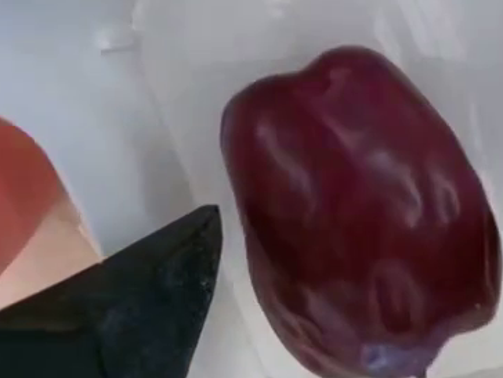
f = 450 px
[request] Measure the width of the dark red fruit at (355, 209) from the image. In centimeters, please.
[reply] 6.0 cm.
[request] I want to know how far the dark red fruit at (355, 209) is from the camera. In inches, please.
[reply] 3.9 in.
